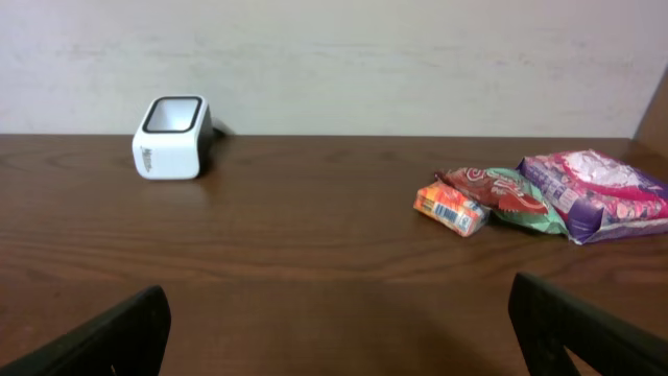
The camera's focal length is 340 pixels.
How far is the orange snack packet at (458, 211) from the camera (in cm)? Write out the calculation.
Physical span ≈ 7.8 cm
Opposite edges: (420, 190), (481, 225)
Apparent span = √((481 − 420)² + (225 − 190)²) = 70 px
Distance = focal length × physical span / apparent span = 340 × 7.8 / 70 = 37.9 cm
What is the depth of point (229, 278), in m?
0.33
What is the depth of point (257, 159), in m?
0.54
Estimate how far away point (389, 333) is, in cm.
27.6
